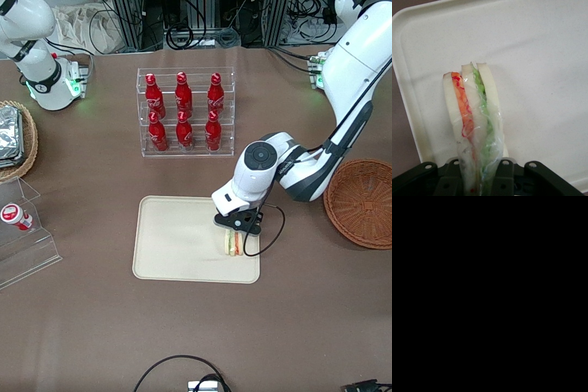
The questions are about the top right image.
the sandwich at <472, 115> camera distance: 131 millimetres
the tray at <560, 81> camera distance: 200 millimetres
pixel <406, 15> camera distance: 190 millimetres
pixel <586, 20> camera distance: 200 millimetres
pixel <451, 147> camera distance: 197 millimetres
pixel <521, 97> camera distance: 199 millimetres
